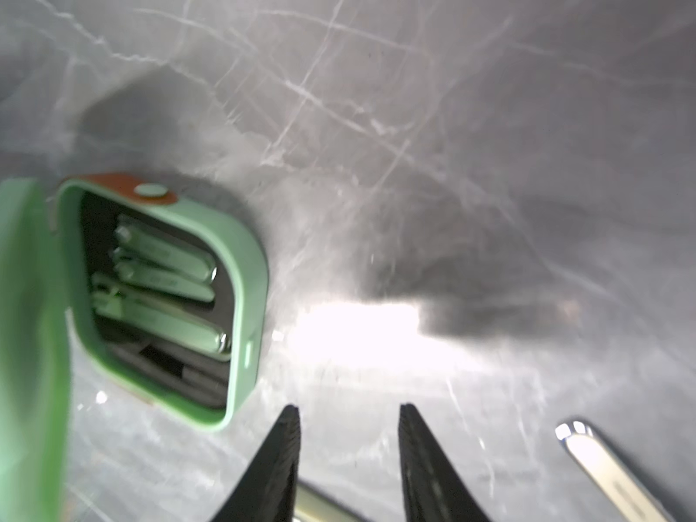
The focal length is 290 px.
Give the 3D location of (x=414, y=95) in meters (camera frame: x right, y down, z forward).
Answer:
(0.021, -0.050, 0.095)

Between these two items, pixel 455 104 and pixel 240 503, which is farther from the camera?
pixel 455 104

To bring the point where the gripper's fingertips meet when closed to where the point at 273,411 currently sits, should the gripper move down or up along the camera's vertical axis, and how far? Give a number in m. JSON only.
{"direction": "down", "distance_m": 0.028}

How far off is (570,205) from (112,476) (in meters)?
0.365

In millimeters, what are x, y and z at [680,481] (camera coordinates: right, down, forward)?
(119, 74, 112)

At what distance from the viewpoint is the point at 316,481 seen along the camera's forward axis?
0.168m

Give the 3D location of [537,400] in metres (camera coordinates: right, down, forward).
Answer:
(0.072, 0.050, 0.117)

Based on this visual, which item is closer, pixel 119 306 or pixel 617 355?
pixel 617 355

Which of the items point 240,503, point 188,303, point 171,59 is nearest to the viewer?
point 240,503

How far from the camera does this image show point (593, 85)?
84 mm

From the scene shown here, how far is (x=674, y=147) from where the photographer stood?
83 millimetres

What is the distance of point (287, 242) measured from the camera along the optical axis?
12.5 cm

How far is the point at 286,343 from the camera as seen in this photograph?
0.470 feet

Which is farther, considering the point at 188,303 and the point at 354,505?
the point at 354,505

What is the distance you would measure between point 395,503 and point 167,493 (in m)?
0.188

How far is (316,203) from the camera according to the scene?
0.116 metres

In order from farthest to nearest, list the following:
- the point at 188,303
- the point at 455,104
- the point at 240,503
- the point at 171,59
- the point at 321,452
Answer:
1. the point at 321,452
2. the point at 188,303
3. the point at 171,59
4. the point at 455,104
5. the point at 240,503

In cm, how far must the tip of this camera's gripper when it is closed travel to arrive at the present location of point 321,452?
8.0

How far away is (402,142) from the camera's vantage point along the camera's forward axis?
101 mm

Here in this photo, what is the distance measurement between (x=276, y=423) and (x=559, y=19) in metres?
0.133

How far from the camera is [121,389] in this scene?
7.83 inches

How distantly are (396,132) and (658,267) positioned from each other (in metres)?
0.088

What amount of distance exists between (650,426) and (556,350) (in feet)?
0.131

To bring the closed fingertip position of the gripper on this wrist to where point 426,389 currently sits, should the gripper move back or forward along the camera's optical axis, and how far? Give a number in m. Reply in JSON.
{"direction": "forward", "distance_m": 0.033}

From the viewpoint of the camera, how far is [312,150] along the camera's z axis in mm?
110

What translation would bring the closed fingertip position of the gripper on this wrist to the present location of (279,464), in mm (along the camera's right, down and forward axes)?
(-15, 3, -15)
